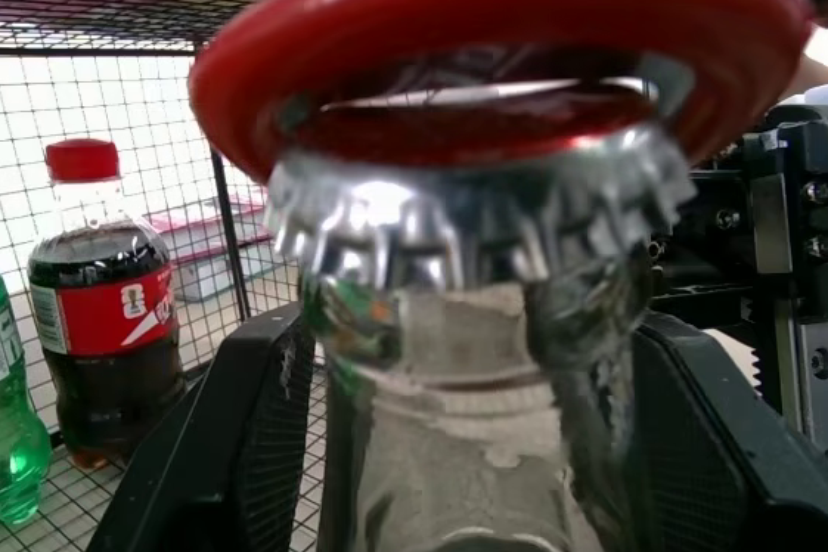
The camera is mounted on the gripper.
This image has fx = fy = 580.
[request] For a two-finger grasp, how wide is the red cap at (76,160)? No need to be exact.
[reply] Approximately 2 cm
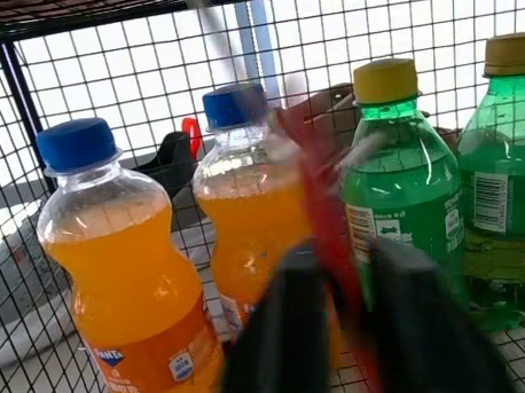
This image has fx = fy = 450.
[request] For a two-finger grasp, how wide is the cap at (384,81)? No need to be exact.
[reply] Approximately 2 cm
